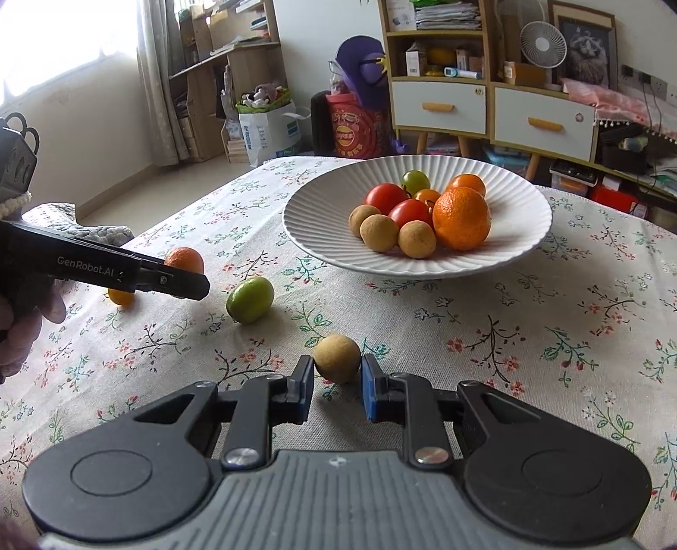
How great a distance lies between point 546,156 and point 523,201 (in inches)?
36.74

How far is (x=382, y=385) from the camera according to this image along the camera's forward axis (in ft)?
0.32

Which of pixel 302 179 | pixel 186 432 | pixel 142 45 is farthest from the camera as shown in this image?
pixel 142 45

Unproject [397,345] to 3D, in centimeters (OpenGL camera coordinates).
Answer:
(3.4, -4.0, -17.7)

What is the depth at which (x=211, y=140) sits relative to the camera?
198.6 cm

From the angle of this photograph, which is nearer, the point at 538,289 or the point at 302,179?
the point at 538,289

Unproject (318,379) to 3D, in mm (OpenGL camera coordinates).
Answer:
(-11, -56, -167)

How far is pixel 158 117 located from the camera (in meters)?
1.75

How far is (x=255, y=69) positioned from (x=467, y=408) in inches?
75.36

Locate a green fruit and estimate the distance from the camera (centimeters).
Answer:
[250, 299], 20.1 centimeters

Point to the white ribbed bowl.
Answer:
(524, 250)

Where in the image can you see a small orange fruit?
(121,296)

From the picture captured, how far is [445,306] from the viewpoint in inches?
7.71

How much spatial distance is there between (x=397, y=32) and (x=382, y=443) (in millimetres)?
1247

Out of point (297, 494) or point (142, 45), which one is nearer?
point (297, 494)

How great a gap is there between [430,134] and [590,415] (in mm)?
1220

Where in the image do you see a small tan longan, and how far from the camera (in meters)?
[337,358], 0.133 meters

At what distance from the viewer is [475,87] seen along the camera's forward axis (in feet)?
2.88

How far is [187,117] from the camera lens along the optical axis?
6.030ft

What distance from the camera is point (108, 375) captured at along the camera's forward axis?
18.1 centimetres

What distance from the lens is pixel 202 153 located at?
1987mm
